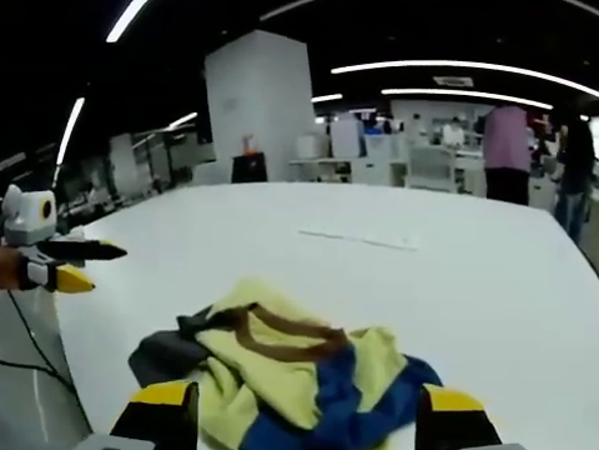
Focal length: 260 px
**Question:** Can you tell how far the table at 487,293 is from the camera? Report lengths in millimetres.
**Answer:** 327 millimetres

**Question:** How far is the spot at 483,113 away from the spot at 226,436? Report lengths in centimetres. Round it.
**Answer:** 679 centimetres

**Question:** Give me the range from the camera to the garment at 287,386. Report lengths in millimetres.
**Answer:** 205 millimetres

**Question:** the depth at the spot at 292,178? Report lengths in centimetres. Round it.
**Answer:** 331 centimetres

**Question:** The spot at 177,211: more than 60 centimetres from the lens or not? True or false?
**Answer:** true

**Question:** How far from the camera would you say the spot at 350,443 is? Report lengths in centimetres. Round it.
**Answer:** 14 centimetres

